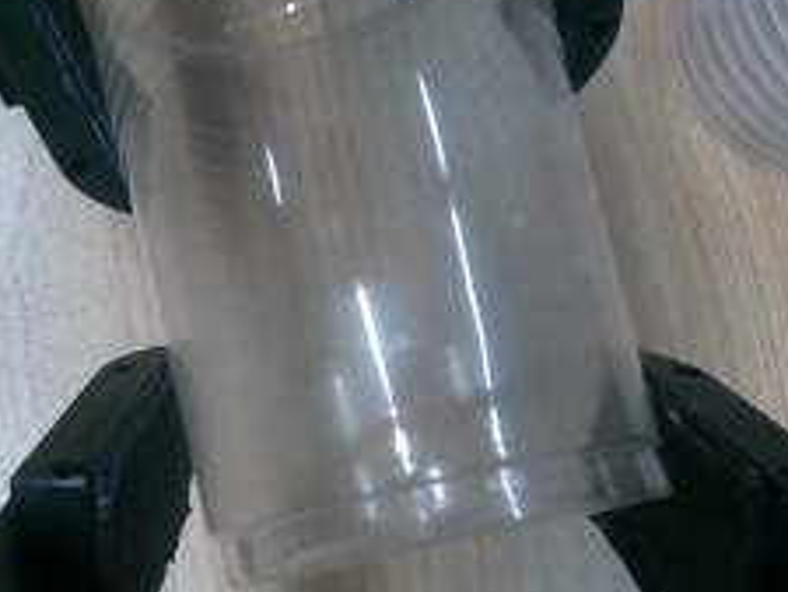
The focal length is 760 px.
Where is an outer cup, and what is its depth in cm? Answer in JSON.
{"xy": [365, 208], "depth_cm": 7.0}
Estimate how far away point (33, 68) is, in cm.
9.4
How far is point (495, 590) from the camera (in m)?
0.163
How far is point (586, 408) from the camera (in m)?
0.072
